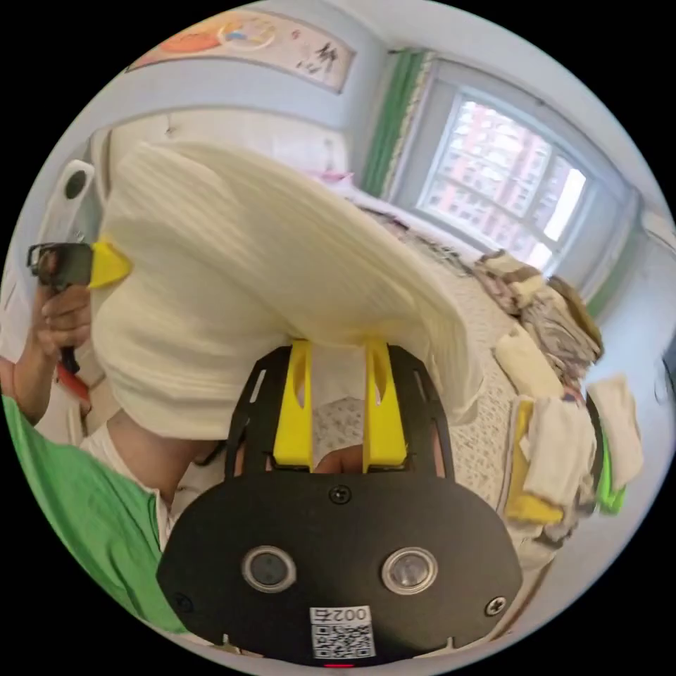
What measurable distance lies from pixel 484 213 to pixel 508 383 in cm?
256.0

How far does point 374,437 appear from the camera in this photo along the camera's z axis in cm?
6.5

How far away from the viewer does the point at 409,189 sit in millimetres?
1926

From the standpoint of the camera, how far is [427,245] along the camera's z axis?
994mm

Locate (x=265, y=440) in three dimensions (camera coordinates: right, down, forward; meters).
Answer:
(-0.027, 0.035, 0.063)

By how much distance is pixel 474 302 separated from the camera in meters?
0.71

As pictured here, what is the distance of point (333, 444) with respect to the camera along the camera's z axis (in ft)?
0.95

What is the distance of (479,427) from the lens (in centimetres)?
34.8

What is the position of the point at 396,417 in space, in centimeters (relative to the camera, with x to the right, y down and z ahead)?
(2.2, 2.8, 7.2)

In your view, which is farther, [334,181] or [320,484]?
[334,181]

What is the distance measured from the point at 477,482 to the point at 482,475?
0.070 ft

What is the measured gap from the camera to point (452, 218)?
6.754ft

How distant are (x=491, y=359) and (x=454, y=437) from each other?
321 millimetres

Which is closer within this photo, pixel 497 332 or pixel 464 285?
pixel 497 332

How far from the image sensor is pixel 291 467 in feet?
0.19

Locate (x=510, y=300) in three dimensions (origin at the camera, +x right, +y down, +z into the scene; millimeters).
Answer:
(802, -205, 709)

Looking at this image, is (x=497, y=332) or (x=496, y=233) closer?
(x=497, y=332)

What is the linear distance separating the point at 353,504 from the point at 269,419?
1.73 inches

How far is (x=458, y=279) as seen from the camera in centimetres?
82.5

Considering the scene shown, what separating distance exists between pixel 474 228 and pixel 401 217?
4.944 feet

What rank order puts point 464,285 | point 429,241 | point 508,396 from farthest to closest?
1. point 429,241
2. point 464,285
3. point 508,396

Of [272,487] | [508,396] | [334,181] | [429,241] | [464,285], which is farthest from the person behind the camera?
[334,181]

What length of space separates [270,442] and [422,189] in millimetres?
2814
